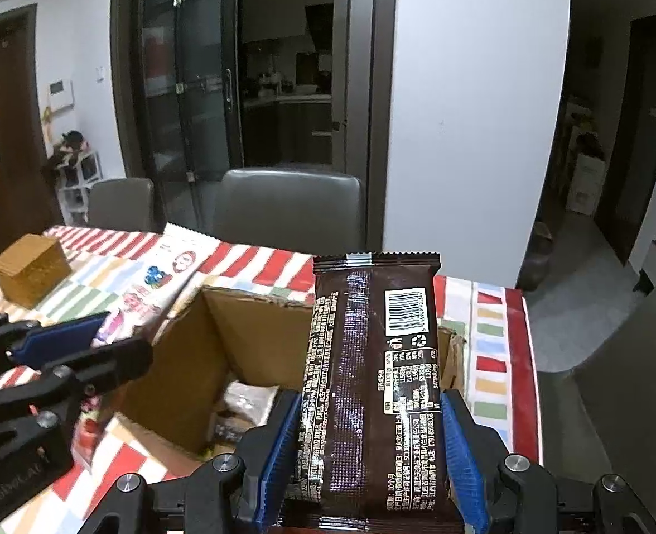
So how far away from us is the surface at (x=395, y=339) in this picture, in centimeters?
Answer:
about 12 cm
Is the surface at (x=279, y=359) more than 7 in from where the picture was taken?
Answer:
yes
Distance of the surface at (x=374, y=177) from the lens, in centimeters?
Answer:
about 132 cm
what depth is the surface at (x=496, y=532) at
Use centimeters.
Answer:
about 5 cm
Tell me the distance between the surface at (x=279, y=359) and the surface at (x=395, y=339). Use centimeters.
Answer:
about 22 cm
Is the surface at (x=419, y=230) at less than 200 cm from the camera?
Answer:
yes
